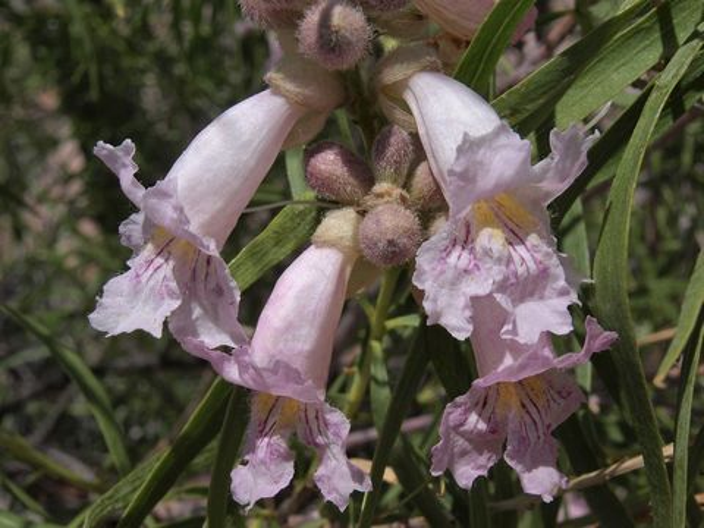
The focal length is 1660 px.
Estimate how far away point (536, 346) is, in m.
0.196
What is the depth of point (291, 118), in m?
0.212
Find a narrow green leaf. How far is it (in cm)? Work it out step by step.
Position in the image: (273, 244)
Opposite edges: (235, 279), (314, 207)
Size in pixels = √((314 - 235)² + (279 - 207)²) = 107 px
True size ≈ 1.4 cm
Distance = focal length · true size / size in pixels = 1660 · 1.4 / 107 = 21.7 cm
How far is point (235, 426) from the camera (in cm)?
21.7
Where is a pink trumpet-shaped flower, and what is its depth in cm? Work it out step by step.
Position in the image: (492, 216)
Opposite edges: (459, 84), (521, 342)
Size in pixels = √((521 - 459)² + (342 - 84)²) = 265 px
True size ≈ 3.1 cm
Distance = focal length · true size / size in pixels = 1660 · 3.1 / 265 = 19.4 cm
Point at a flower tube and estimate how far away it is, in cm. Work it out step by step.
Position in the image: (298, 373)
Opposite edges: (272, 496), (330, 214)
Size in pixels = √((330 - 272)² + (496 - 214)²) = 288 px
True size ≈ 3.6 cm
Distance = focal length · true size / size in pixels = 1660 · 3.6 / 288 = 20.8 cm
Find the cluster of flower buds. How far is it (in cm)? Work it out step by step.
Position in the image: (380, 192)
Opposite edges: (327, 141), (421, 241)
Size in pixels = √((421 - 327)² + (241 - 141)²) = 137 px
True size ≈ 1.7 cm
Distance = focal length · true size / size in pixels = 1660 · 1.7 / 137 = 20.6 cm
